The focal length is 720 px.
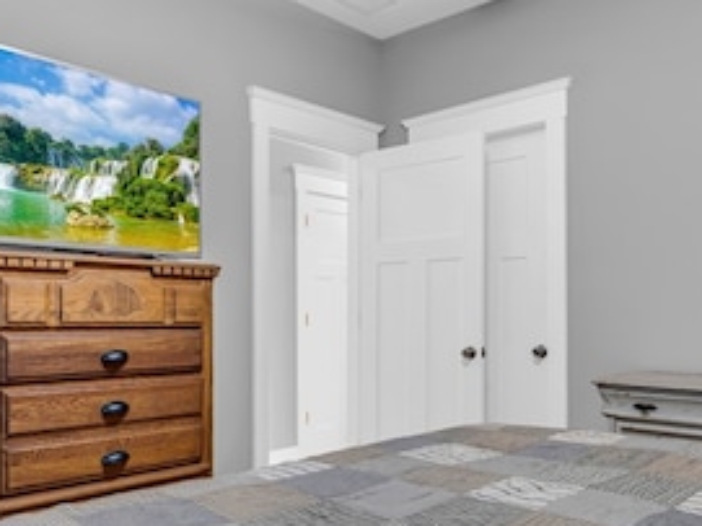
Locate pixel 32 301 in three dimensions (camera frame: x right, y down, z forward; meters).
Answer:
(-0.99, 0.12, 2.16)

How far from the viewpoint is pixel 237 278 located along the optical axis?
11.2 feet

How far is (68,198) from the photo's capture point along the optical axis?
8.87 feet

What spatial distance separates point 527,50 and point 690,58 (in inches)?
30.1

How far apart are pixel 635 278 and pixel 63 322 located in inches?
96.3

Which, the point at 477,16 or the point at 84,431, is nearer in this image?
the point at 84,431

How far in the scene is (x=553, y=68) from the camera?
364cm

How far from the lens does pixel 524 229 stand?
386 cm

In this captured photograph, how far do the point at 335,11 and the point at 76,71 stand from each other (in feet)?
5.30

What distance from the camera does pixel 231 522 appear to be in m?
1.11

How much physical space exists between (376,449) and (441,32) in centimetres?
293

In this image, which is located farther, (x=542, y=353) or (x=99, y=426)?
(x=542, y=353)

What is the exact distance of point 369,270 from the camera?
4.13m

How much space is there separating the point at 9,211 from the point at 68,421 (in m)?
0.82

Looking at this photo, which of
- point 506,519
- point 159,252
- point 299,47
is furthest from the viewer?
point 299,47

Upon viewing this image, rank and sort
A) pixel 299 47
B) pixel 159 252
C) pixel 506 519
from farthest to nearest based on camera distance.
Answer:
pixel 299 47 > pixel 159 252 > pixel 506 519

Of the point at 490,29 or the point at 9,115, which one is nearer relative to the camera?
the point at 9,115

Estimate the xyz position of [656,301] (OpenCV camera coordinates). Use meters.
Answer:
(1.32, 0.18, 3.26)

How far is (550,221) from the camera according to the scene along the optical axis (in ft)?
11.8

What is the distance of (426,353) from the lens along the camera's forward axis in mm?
3778

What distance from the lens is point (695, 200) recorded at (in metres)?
3.20

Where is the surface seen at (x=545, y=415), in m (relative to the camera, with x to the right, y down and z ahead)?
(0.95, 0.77, 3.58)

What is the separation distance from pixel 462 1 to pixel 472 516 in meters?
3.19
